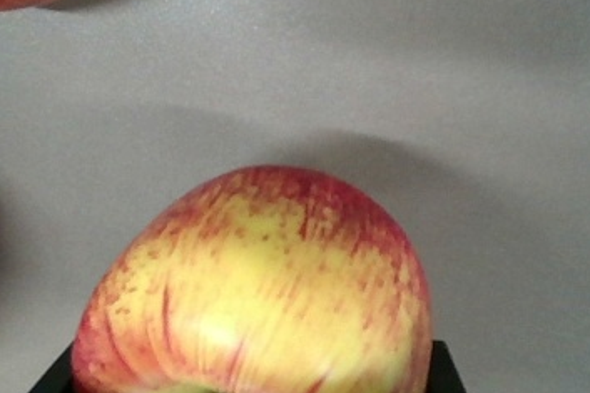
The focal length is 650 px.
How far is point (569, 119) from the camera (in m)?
0.18
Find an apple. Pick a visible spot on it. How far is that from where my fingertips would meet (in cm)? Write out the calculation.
Where the fingertips would meet: pixel (257, 386), depth ≈ 16.4 cm
Apple: pixel (253, 341), depth ≈ 11.0 cm
Forward = object depth - fingertip depth = 11.0 - 16.4 = -5.4 cm
Right of the fingertips ≈ 0.3 cm
Down from the fingertips ≈ -2.8 cm
Total distance = sqrt(forward^2 + right^2 + down^2) = sqrt((-5.4)^2 + 0.3^2 + (-2.8)^2) = 6.1 cm
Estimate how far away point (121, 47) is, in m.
0.19
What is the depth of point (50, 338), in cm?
22.6
